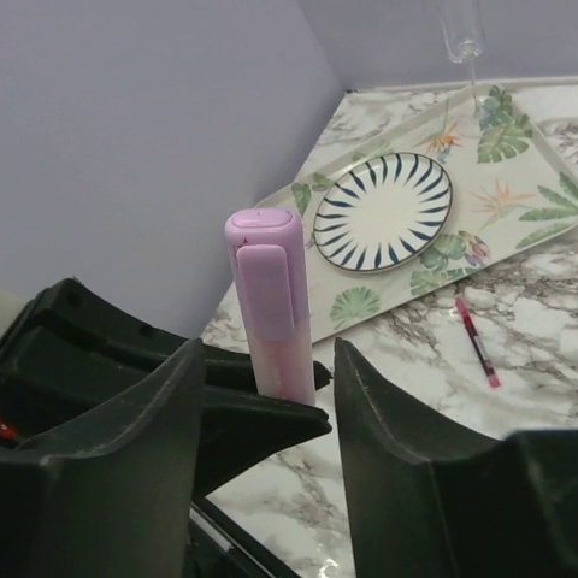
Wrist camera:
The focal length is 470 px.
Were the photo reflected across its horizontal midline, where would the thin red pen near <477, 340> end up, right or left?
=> right
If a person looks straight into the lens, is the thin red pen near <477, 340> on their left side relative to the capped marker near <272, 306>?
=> yes
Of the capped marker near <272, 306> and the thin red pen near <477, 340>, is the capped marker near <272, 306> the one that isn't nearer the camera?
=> no
